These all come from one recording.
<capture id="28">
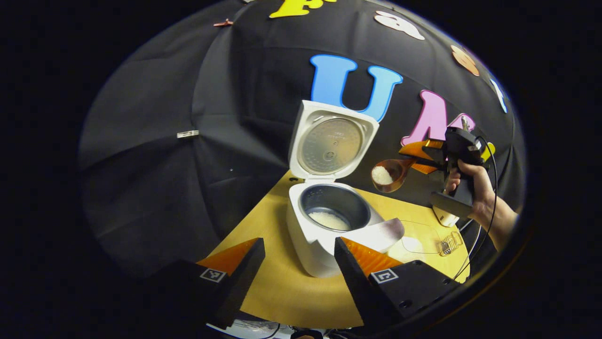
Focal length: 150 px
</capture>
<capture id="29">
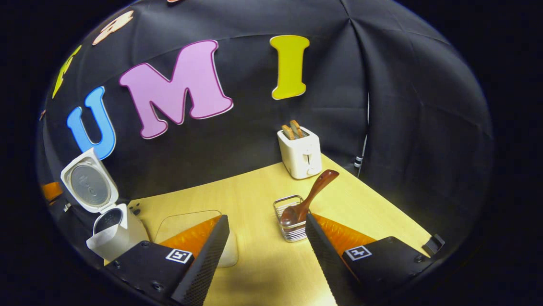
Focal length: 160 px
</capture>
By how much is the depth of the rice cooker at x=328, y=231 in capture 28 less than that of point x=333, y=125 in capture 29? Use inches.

14.4 inches

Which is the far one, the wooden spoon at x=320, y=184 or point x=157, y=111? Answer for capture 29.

Point x=157, y=111

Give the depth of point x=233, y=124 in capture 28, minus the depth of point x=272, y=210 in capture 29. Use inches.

6.2 inches

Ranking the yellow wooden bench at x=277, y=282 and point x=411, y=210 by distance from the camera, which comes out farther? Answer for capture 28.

Point x=411, y=210

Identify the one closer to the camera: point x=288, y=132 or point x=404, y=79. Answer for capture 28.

Point x=404, y=79

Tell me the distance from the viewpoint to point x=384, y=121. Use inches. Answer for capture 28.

About 18.9 inches

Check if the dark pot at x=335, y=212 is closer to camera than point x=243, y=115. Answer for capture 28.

Yes

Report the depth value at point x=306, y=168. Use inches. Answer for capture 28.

About 17.4 inches

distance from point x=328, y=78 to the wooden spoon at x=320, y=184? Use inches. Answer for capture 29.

About 21.1 inches

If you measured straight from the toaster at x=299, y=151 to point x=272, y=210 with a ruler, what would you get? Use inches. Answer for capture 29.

About 9.3 inches

